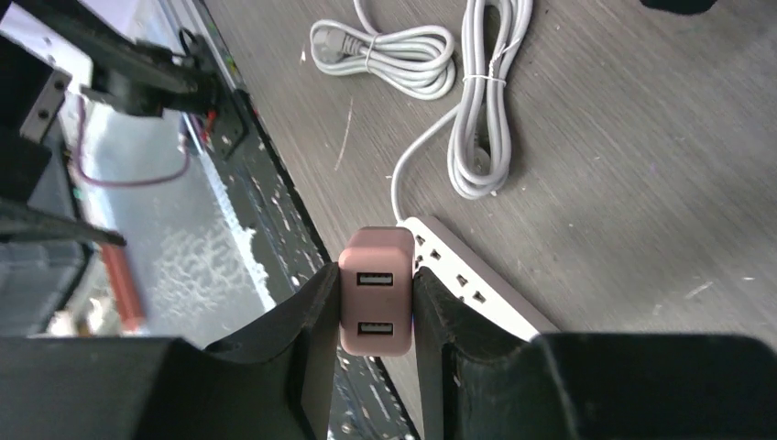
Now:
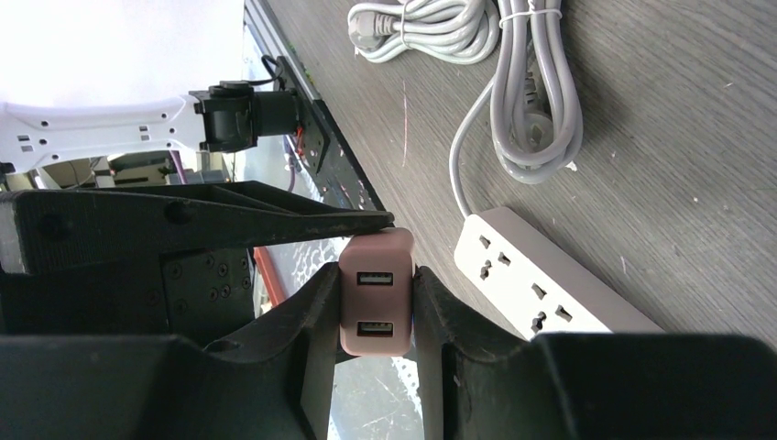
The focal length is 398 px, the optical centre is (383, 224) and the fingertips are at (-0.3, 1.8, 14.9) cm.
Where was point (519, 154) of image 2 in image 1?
[473, 175]
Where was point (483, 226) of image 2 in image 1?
[421, 228]
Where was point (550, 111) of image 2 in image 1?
[489, 149]
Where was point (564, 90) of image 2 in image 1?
[503, 137]
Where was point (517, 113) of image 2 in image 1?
[470, 146]
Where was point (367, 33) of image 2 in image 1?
[335, 48]
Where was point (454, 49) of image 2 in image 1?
[413, 84]
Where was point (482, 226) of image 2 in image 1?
[420, 228]
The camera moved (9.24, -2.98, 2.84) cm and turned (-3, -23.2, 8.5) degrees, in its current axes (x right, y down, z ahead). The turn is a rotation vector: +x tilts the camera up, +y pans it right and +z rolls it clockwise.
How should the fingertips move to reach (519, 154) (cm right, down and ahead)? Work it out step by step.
Same point in image 1: (473, 175)
Lens distortion: small
With the camera's turn undone = (473, 175) rotated by (3, 23.2, -8.5) degrees = (660, 112)
Shift in x = 660 - 519 = 141 px
Pixels from centre = 660 - 383 = 277 px
Depth = (focal length * move right - pixels from centre * move ahead) / shift = (398 * 9.24 - 277 * 2.84) / 141 = (3677.52 - 786.68) / 141 = 2890.84 / 141 = 20.5 cm
Right of the camera = (x - centre x) * depth / focal length = (519 - 383) * 20.5 / 398 = 7.0 cm
Down from the camera = (y - centre y) * depth / focal length = (154 - 224) * 20.5 / 398 = -3.6 cm
From the fingertips = (right, down, depth) - fingertips = (7.0, -3.6, 20.5) - (-0.3, 1.8, 14.9) = (7.3, -5.4, 5.6) cm
Between the fingers? no
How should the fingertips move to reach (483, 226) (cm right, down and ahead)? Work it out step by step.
Same point in image 1: (421, 228)
Lens distortion: small
With the camera's turn undone = (421, 228) rotated by (3, 23.2, -8.5) degrees = (599, 186)
Shift in x = 599 - 483 = 116 px
Pixels from centre = 599 - 383 = 216 px
Depth = (focal length * move right - pixels from centre * move ahead) / shift = (398 * 9.24 - 216 * 2.84) / 116 = (3677.52 - 613.44) / 116 = 3064.08 / 116 = 26.4 cm
Right of the camera = (x - centre x) * depth / focal length = (483 - 383) * 26.4 / 398 = 6.6 cm
Down from the camera = (y - centre y) * depth / focal length = (226 - 224) * 26.4 / 398 = 0.1 cm
From the fingertips = (right, down, depth) - fingertips = (6.6, 0.1, 26.4) - (-0.3, 1.8, 14.9) = (6.9, -1.7, 11.5) cm
Between the fingers? no
